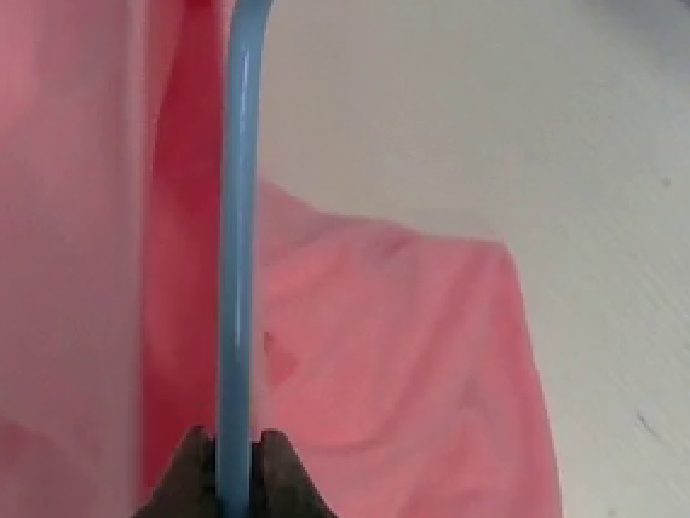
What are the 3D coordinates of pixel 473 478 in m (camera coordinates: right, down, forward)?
(0.039, 0.067, 0.293)

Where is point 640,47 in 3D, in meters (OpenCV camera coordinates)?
(0.100, -0.072, 0.341)

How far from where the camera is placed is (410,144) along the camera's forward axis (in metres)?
0.326

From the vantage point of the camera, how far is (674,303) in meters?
0.322

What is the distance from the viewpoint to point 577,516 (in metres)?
0.305

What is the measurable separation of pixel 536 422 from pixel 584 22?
13.9 cm

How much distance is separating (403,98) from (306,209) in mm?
51

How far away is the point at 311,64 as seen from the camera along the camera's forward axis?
0.328 meters

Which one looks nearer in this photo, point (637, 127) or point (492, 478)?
point (492, 478)

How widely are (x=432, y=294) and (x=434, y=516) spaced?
0.069 meters

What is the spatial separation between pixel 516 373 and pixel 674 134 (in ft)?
0.328

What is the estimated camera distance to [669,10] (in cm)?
34.4

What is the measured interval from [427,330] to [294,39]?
0.360 ft

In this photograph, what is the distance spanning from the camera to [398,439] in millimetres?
285

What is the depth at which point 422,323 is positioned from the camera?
302 millimetres

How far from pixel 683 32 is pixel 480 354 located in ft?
0.445

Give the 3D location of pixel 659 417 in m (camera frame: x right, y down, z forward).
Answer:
(0.100, 0.051, 0.314)

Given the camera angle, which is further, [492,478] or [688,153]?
[688,153]

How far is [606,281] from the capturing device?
322 millimetres

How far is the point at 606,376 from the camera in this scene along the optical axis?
315 mm
